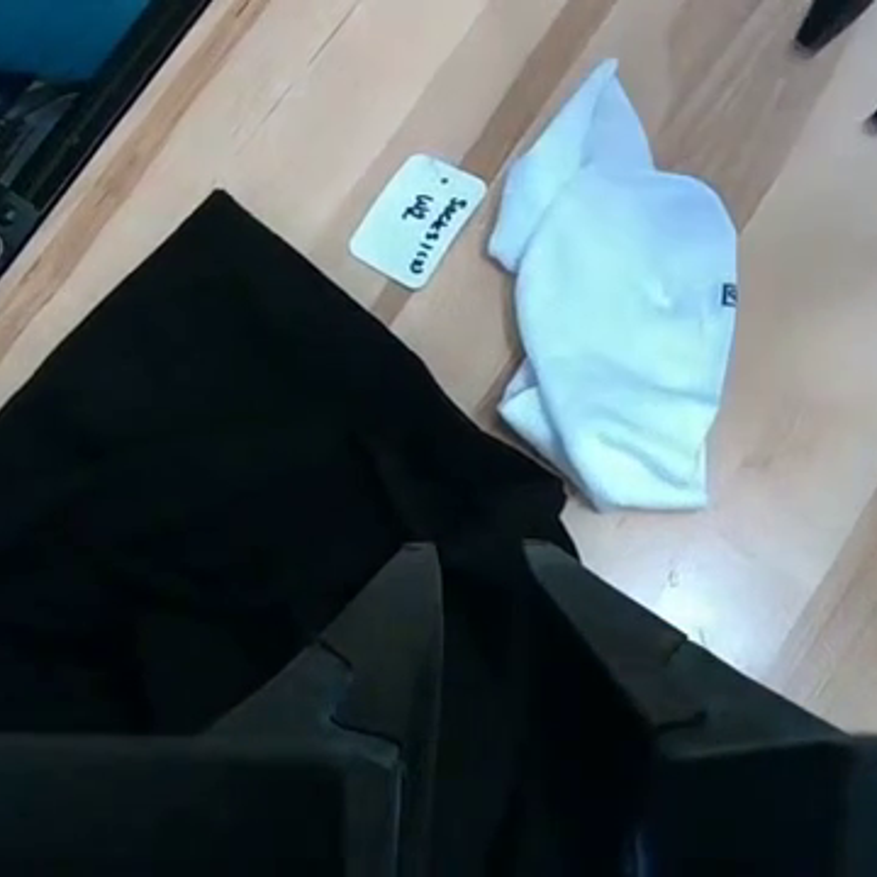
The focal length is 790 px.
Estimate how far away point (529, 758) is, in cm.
22.9
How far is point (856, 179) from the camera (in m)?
0.290
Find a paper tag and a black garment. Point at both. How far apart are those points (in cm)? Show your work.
Paper tag: at (420, 215), depth ≈ 29.5 cm
Black garment: at (274, 386), depth ≈ 27.5 cm
Difference across the image ≈ 8.4 cm
Depth difference = 29.5 − 27.5 = 2.0 cm
Distance = √(difference across the image² + depth difference²) = √(8.4² + 2.0²) = 8.6 cm
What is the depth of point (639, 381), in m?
0.267
